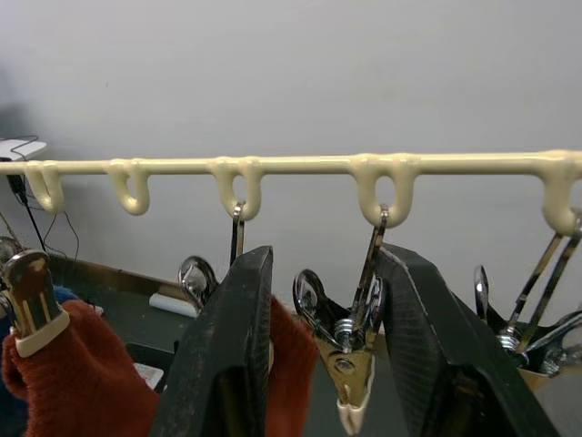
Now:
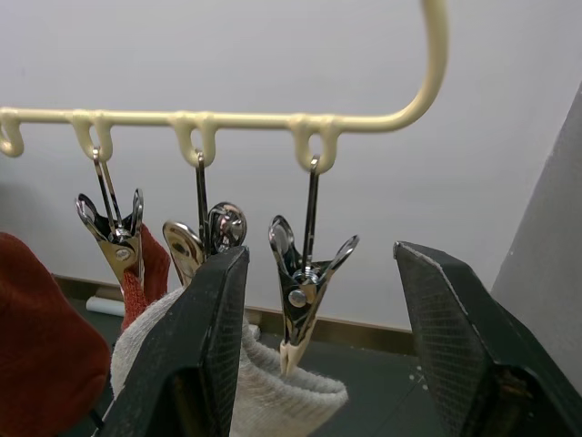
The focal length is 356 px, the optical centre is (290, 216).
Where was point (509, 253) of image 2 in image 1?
out of view
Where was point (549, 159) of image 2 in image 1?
out of view
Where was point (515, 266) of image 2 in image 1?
out of view
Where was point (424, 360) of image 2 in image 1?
on the gripper
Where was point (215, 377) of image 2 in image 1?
on the gripper
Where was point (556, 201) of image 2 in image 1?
out of view
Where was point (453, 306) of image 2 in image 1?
on the gripper
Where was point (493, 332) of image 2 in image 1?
on the gripper
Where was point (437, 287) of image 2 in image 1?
on the gripper
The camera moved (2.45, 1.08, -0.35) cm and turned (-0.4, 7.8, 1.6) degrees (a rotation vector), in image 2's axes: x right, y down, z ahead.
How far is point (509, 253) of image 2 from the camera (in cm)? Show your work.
Same point in image 1: out of view, so can't triangulate
Depth by eye ≈ 82.7 cm
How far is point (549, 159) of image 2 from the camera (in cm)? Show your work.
Same point in image 1: out of view, so can't triangulate
Depth by eye ≈ 70.7 cm
